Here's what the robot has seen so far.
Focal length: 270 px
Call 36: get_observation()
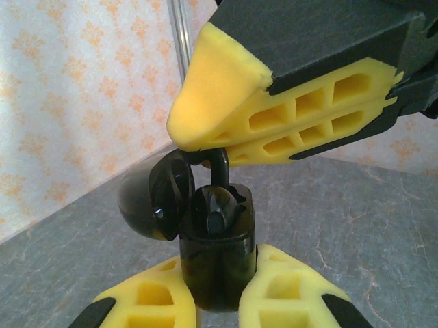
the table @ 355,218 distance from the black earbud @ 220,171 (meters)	0.482
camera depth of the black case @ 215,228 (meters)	0.066
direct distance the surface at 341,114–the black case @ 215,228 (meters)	0.055
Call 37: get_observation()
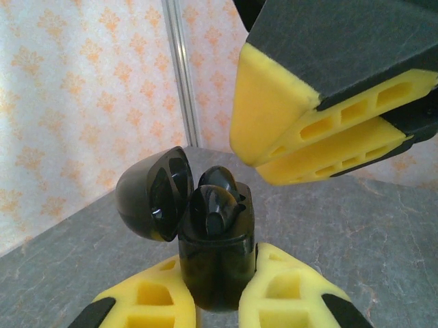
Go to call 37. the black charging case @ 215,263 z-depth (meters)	0.064
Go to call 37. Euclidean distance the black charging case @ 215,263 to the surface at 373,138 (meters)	0.090
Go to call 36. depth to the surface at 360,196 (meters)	0.541
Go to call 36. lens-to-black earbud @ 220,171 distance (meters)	0.090
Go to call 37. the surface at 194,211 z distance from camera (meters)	0.073
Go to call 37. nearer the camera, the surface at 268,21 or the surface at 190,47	surface at 268,21
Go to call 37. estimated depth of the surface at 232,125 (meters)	0.103
